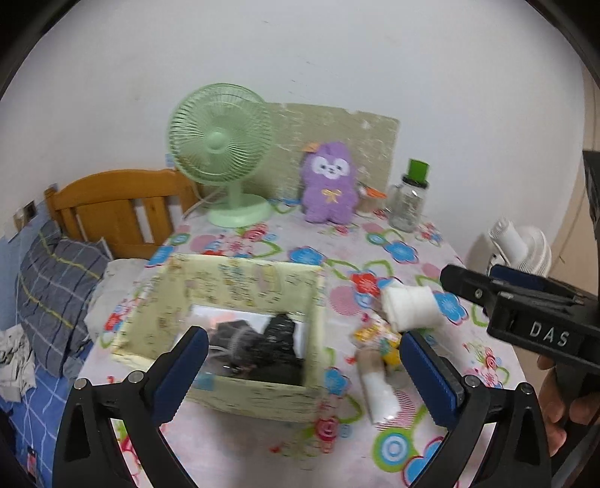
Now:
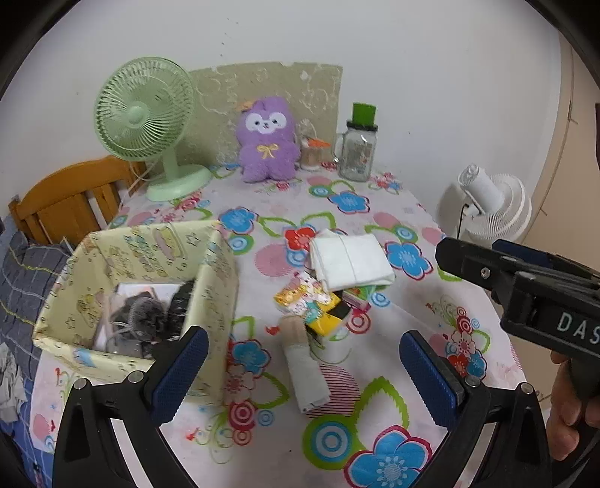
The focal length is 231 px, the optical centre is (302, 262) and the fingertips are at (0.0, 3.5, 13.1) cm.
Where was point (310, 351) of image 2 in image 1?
[384, 378]
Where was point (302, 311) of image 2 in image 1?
[377, 346]
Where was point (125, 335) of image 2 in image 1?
[219, 358]
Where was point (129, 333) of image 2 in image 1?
[226, 357]
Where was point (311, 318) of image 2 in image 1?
[384, 352]
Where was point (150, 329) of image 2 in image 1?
[252, 355]
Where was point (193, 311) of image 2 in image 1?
[320, 346]
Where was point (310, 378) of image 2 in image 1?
[384, 399]
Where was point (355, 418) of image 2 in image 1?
[412, 430]
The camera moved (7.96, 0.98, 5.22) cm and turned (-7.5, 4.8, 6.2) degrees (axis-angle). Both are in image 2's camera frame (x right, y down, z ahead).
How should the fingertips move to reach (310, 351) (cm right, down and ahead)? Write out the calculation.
Same point in image 1: (384, 378)
Lens distortion: too large to triangulate
Estimated depth: about 20.5 cm
Right of the camera: about 0.7 cm
Down from the camera: about 8.3 cm
From the fingertips = (right, down, depth) - fingertips = (0.7, 8.3, 20.5) - (0.0, 3.5, 13.1) = (0.7, 4.8, 7.4) cm
Is that point where the fingertips would close? no
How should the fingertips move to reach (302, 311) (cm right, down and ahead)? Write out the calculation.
Same point in image 1: (377, 346)
Lens distortion: too large to triangulate
Estimated depth: about 23.3 cm
Right of the camera: about 0.0 cm
Down from the camera: about 5.1 cm
From the fingertips = (right, down, depth) - fingertips = (0.0, 5.1, 23.3) - (0.0, 3.5, 13.1) = (0.0, 1.6, 10.2) cm
Is that point where the fingertips would close? no
